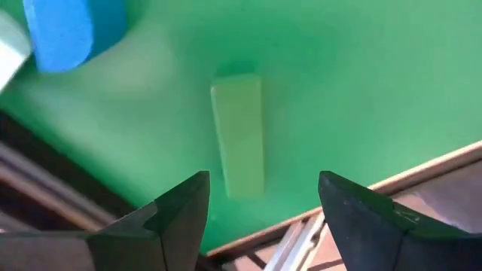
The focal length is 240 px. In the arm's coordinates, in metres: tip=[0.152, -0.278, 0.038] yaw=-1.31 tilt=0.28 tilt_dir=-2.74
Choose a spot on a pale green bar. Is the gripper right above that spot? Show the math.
Pale green bar: at (239, 135)
Spot straight below the gripper: (258, 133)
Offset right in the image ≈ -0.011 m
Offset up in the image ≈ -0.001 m
Image right, in the arm's axes = (cos(yaw), sin(yaw)) = (cos(-1.31), sin(-1.31)) = (0.258, -0.966)
Image up, in the arm's axes = (-sin(yaw), cos(yaw)) = (0.966, 0.258)
Move = offset right × image right + offset up × image up = -0.011 × (0.258, -0.966) + (-0.001) × (0.966, 0.258) = (-0.004, 0.010) m
Target = tip + move = (0.152, -0.278) + (-0.004, 0.010) = (0.148, -0.268) m
Length of the move = √((-0.004)² + 0.010²) = 0.011 m
Lined up (within 0.02 m)? 0.011 < 0.02, so yes
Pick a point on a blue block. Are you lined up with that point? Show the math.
Blue block: at (65, 31)
Spot straight below the gripper: (258, 133)
Offset right in the image ≈ -0.072 m
Offset up in the image ≈ 0.061 m
Image right, in the arm's axes = (cos(yaw), sin(yaw)) = (cos(-1.31), sin(-1.31)) = (0.258, -0.966)
Image up, in the arm's axes = (-sin(yaw), cos(yaw)) = (0.966, 0.258)
Move = offset right × image right + offset up × image up = -0.072 × (0.258, -0.966) + 0.061 × (0.966, 0.258) = (0.040, 0.085) m
Target = tip + move = (0.152, -0.278) + (0.040, 0.085) = (0.192, -0.193) m
Length of the move = √(0.040² + 0.085²) = 0.094 m
Lined up (within 0.02 m)? 0.094 ≥ 0.02, so no
